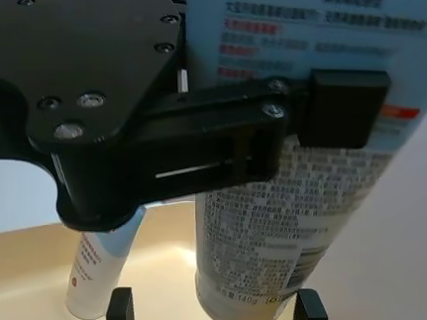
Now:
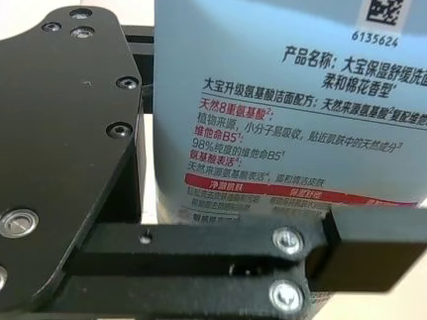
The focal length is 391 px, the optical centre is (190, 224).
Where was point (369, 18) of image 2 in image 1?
out of view
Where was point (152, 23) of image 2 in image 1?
hidden
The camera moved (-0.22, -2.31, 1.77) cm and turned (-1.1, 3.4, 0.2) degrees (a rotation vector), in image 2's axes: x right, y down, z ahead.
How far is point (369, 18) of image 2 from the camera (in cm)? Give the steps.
In image 1: out of view, so can't triangulate
Depth ≈ 6.1 cm
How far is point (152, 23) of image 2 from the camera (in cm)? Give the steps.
In image 1: hidden, so can't triangulate
Depth ≈ 50.5 cm
